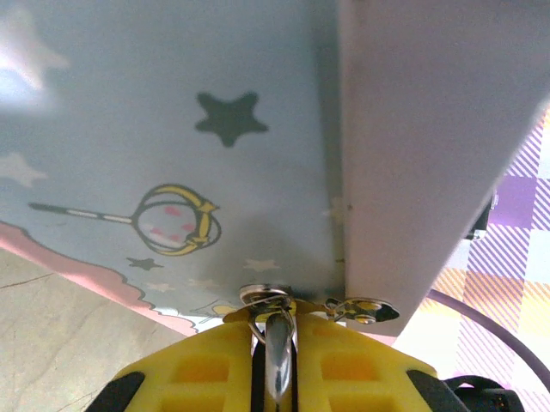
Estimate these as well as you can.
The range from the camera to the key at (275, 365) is 0.062 metres.
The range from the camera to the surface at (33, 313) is 0.097 metres.
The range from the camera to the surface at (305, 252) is 0.067 metres.
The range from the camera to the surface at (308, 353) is 0.069 metres.
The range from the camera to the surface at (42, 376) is 0.102 metres.
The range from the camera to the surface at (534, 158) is 0.577 metres.
